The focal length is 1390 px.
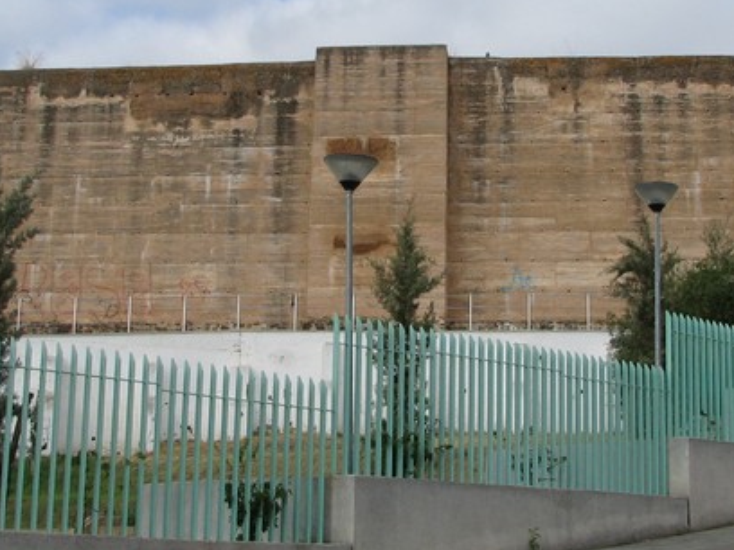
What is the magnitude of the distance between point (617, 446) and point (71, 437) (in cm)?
652

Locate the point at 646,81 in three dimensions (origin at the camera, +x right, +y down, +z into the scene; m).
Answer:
(7.05, -4.87, 34.95)

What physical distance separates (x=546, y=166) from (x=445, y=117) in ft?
9.28

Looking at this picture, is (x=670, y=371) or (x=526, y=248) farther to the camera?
(x=526, y=248)

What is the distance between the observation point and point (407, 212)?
31.8 metres

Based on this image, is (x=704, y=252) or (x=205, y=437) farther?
(x=704, y=252)

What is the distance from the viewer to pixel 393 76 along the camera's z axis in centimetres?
3489

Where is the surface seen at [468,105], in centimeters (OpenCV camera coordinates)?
(260, -435, 3547)

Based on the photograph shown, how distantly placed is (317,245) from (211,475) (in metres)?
24.1

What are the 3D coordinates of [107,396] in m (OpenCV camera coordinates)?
(-1.82, 0.85, 9.79)

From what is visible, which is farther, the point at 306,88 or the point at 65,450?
the point at 306,88

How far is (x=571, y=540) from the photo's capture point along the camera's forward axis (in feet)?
43.3

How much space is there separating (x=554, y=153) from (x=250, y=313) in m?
8.61

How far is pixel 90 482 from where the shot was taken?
953 cm

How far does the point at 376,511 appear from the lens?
11.3m

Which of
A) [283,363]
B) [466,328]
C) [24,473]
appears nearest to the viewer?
[24,473]

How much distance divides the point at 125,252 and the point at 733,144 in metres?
15.5

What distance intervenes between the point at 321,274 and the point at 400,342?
2199 centimetres

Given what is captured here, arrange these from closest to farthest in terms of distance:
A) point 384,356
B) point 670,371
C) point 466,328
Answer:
1. point 384,356
2. point 670,371
3. point 466,328

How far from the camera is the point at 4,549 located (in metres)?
8.75

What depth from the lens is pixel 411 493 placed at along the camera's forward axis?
38.2ft

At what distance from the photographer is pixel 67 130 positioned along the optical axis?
36326 mm

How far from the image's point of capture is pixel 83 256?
3547cm
